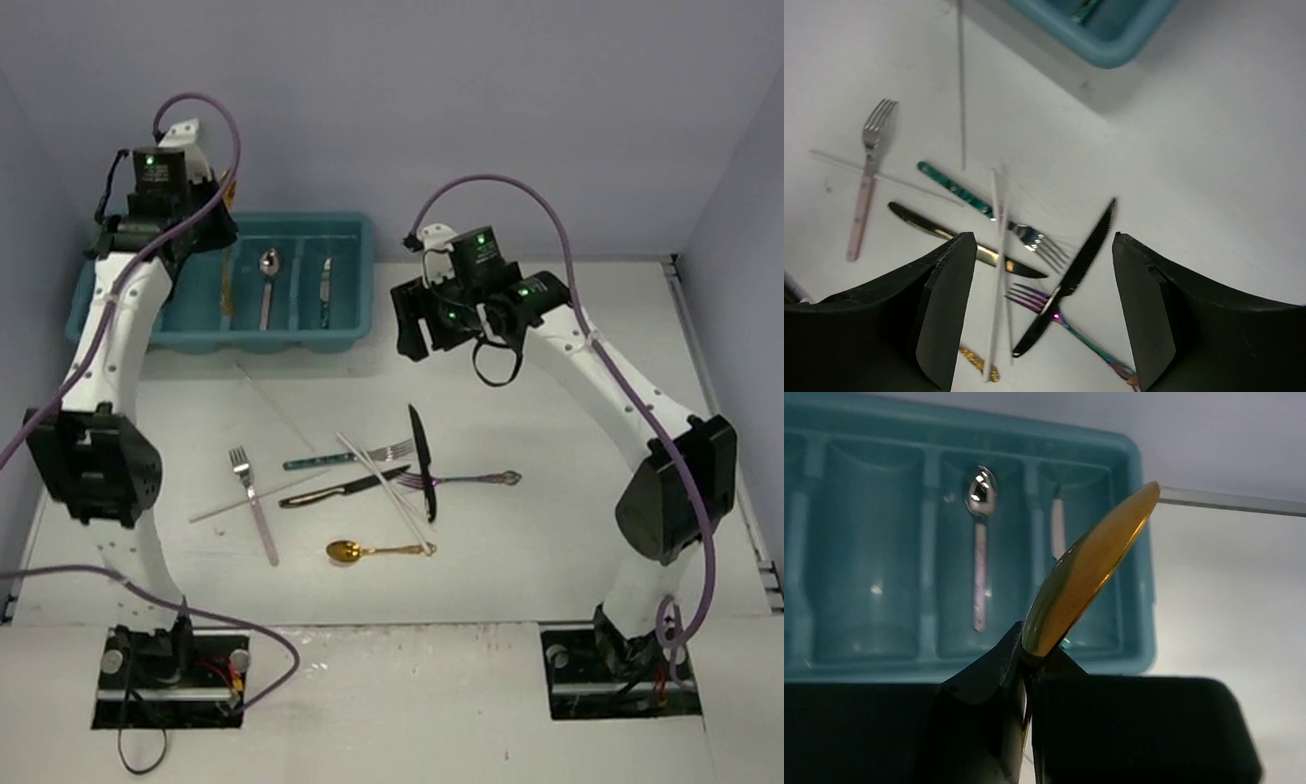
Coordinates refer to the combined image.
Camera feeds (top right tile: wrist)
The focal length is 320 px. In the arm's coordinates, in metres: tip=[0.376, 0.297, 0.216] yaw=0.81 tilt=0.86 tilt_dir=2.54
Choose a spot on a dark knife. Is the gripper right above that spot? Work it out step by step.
Dark knife: at (940, 233)
Where the gripper would land: (1080, 212)
Offset right in the picture ≈ -0.169 m
Offset up in the picture ≈ -0.026 m
Picture right, in the arm's axes = (cos(yaw), sin(yaw)) = (cos(0.81), sin(0.81)) = (0.689, 0.724)
Picture up, in the arm's axes = (-sin(yaw), cos(yaw)) = (-0.724, 0.689)
Move = offset right × picture right + offset up × picture up = -0.169 × (0.689, 0.724) + (-0.026) × (-0.724, 0.689) = (-0.098, -0.140) m
Target = tip + move = (0.376, 0.297) + (-0.098, -0.140) = (0.278, 0.157) m
Length of the move = √((-0.098)² + (-0.140)²) = 0.171 m
Lined up (within 0.02 m)? 0.171 ≥ 0.02, so no
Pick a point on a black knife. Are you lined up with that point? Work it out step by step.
Black knife: at (1069, 286)
Where the gripper would land: (1080, 212)
Offset right in the picture ≈ -0.012 m
Offset up in the picture ≈ -0.083 m
Picture right, in the arm's axes = (cos(yaw), sin(yaw)) = (cos(0.81), sin(0.81)) = (0.689, 0.724)
Picture up, in the arm's axes = (-sin(yaw), cos(yaw)) = (-0.724, 0.689)
Move = offset right × picture right + offset up × picture up = -0.012 × (0.689, 0.724) + (-0.083) × (-0.724, 0.689) = (0.052, -0.066) m
Target = tip + move = (0.376, 0.297) + (0.052, -0.066) = (0.428, 0.231) m
Length of the move = √(0.052² + (-0.066)²) = 0.084 m
Lined up (within 0.02 m)? 0.084 ≥ 0.02, so no
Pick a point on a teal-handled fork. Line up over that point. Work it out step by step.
Teal-handled fork: at (959, 192)
Where the gripper would land: (1080, 212)
Offset right in the picture ≈ -0.139 m
Offset up in the picture ≈ 0.023 m
Picture right, in the arm's axes = (cos(yaw), sin(yaw)) = (cos(0.81), sin(0.81)) = (0.689, 0.724)
Picture up, in the arm's axes = (-sin(yaw), cos(yaw)) = (-0.724, 0.689)
Move = offset right × picture right + offset up × picture up = -0.139 × (0.689, 0.724) + 0.023 × (-0.724, 0.689) = (-0.112, -0.085) m
Target = tip + move = (0.376, 0.297) + (-0.112, -0.085) = (0.264, 0.212) m
Length of the move = √((-0.112)² + (-0.085)²) = 0.141 m
Lined up before the move (within 0.02 m)? 0.141 ≥ 0.02, so no
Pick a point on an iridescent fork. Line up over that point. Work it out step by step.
Iridescent fork: at (1078, 336)
Where the gripper would land: (1080, 212)
Offset right in the picture ≈ -0.003 m
Offset up in the picture ≈ -0.138 m
Picture right, in the arm's axes = (cos(yaw), sin(yaw)) = (cos(0.81), sin(0.81)) = (0.689, 0.724)
Picture up, in the arm's axes = (-sin(yaw), cos(yaw)) = (-0.724, 0.689)
Move = offset right × picture right + offset up × picture up = -0.003 × (0.689, 0.724) + (-0.138) × (-0.724, 0.689) = (0.098, -0.097) m
Target = tip + move = (0.376, 0.297) + (0.098, -0.097) = (0.474, 0.200) m
Length of the move = √(0.098² + (-0.097)²) = 0.138 m
Lined up before the move (within 0.02 m)? 0.138 ≥ 0.02, so no
